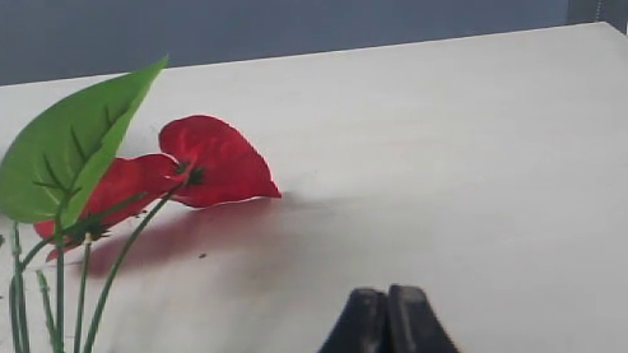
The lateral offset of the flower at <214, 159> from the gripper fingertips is 109 mm left.
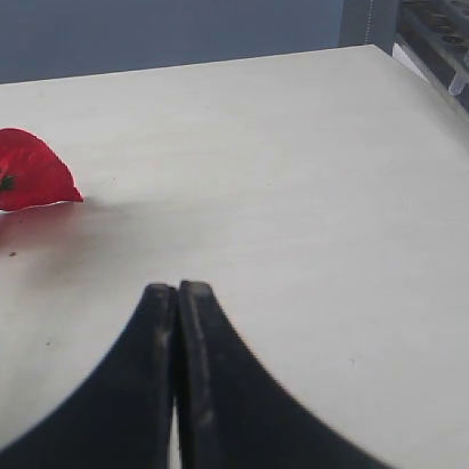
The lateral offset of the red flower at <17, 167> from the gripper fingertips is 112 mm left.
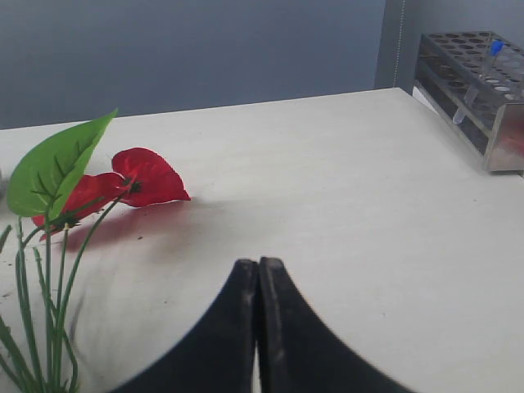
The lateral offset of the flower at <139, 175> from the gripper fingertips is 114 mm left.
